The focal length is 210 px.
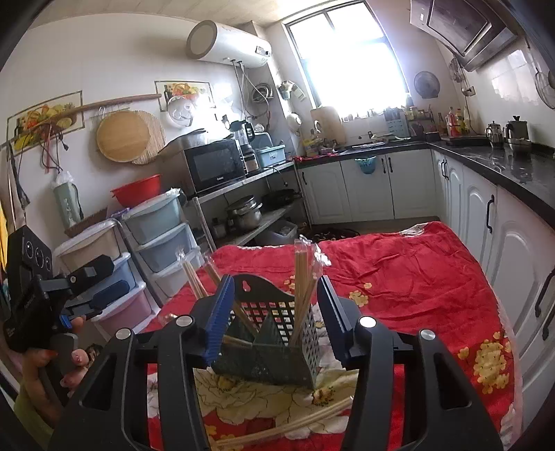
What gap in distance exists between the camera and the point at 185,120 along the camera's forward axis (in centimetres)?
134.8

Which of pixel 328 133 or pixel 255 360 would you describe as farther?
pixel 328 133

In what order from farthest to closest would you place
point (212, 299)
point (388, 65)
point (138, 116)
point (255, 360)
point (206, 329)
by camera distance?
1. point (388, 65)
2. point (138, 116)
3. point (255, 360)
4. point (212, 299)
5. point (206, 329)

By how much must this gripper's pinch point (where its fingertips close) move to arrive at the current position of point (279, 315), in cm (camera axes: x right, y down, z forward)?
(0.5, 8.8, 15.7)

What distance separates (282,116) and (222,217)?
1287 millimetres

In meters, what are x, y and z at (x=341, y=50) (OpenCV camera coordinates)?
(0.764, -2.056, 1.726)

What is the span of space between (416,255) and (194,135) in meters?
1.20

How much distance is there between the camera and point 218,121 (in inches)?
66.21

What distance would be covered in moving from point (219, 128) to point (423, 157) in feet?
5.74

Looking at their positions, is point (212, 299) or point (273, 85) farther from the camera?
point (273, 85)

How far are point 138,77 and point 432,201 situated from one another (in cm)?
253.4

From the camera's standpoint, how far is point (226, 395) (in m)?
0.25

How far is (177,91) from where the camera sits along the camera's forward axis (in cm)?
131.7

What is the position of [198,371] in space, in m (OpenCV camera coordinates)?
(-0.133, 0.246, 0.289)

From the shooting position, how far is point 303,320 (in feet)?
0.73

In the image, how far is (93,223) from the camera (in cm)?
68.7

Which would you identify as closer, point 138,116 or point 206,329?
point 206,329

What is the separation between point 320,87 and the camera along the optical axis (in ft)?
6.79

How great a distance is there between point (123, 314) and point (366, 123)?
2547mm

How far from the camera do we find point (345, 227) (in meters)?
2.03

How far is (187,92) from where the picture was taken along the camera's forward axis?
139.5 centimetres

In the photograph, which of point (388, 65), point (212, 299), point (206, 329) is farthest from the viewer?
point (388, 65)

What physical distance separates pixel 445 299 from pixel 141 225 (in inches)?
42.82

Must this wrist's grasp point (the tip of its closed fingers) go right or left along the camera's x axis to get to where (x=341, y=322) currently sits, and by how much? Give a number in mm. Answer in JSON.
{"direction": "right", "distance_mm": 26}

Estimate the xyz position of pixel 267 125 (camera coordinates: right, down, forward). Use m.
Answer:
(-0.080, -1.115, 2.127)

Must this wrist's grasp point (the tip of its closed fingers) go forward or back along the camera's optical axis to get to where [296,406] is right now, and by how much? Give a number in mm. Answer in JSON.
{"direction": "forward", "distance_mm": 78}

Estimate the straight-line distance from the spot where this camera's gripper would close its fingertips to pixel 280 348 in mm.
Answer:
129
